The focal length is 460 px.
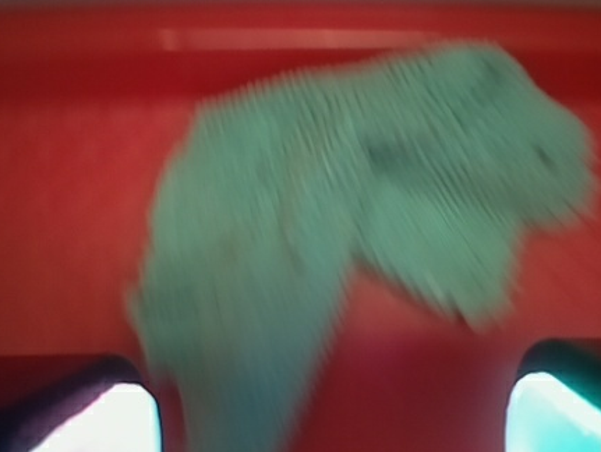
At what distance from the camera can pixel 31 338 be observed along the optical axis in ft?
0.364

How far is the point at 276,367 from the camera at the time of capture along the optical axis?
0.364 ft

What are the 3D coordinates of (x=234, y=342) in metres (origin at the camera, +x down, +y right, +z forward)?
(0.028, -0.016, 0.111)

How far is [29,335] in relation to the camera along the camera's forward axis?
111 mm

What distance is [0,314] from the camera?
11.1cm

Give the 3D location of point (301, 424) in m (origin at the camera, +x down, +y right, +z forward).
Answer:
(0.048, 0.000, 0.110)

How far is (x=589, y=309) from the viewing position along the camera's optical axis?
4.58 inches

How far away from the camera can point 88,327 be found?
0.367 ft

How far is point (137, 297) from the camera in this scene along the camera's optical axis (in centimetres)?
11.3

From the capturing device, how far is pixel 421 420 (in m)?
0.112

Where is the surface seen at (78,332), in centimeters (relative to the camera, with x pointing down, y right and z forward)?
(2.6, -5.4, 11.2)

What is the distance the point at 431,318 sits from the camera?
4.50 inches
